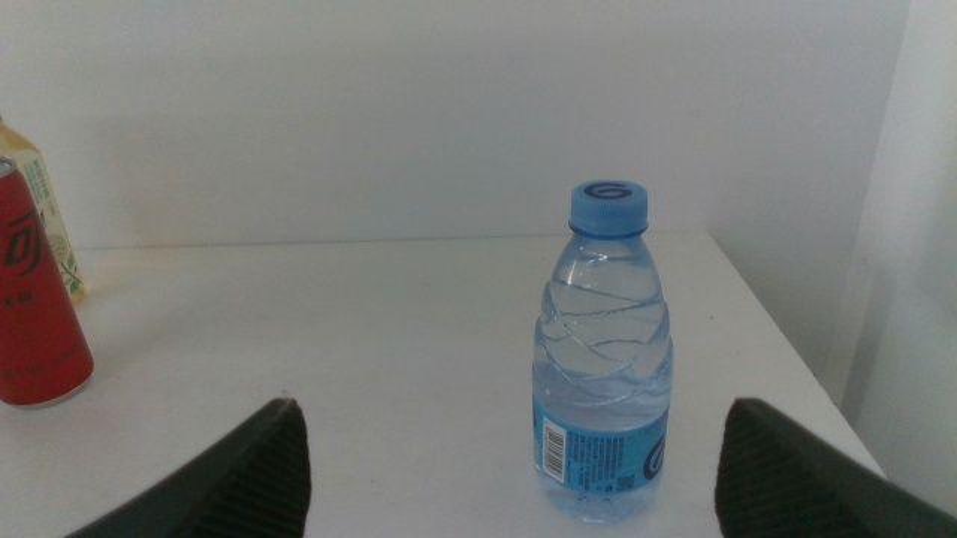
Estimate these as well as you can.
Q: Is the red can located at [30, 323] on the left or right of the gripper as seen in the photo?
A: Left, no doubt.
Q: How far does the hand need to go straight ahead to be even with the red can located at [30, 323], in mm?
A: Approximately 274 mm.
